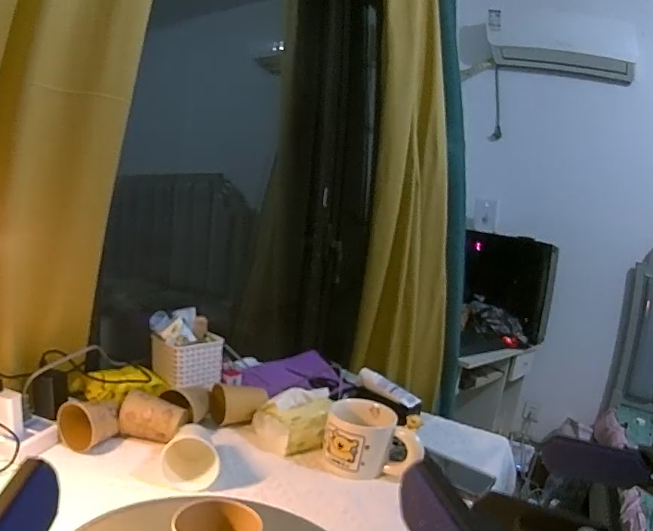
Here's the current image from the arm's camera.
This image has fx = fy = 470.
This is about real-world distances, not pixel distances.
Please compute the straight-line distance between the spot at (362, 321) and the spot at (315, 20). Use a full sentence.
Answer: A straight line from the spot at (362, 321) to the spot at (315, 20) would be 0.99 m long.
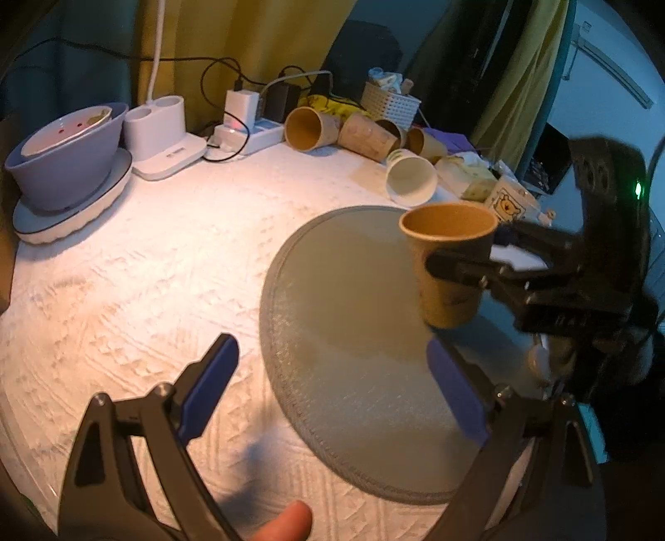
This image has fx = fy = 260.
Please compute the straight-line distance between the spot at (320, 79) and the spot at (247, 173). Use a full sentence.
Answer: A straight line from the spot at (320, 79) to the spot at (247, 173) would be 0.29 m long.
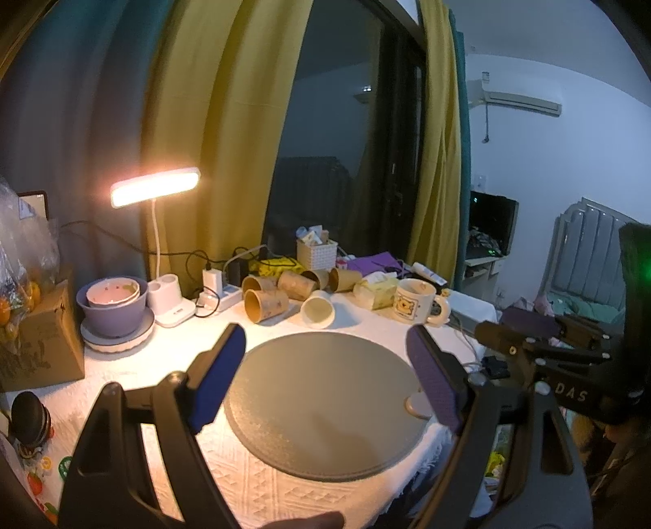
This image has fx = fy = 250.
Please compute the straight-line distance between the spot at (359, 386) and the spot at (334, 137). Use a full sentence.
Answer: A straight line from the spot at (359, 386) to the spot at (334, 137) would be 1.03 m long.
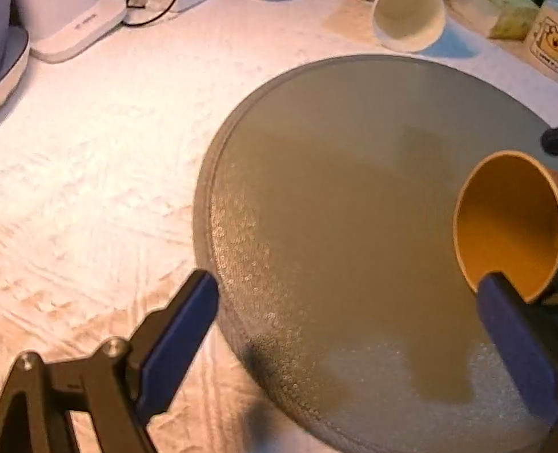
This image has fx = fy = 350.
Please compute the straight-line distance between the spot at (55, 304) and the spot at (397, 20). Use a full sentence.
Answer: A straight line from the spot at (55, 304) to the spot at (397, 20) would be 0.35 m long.
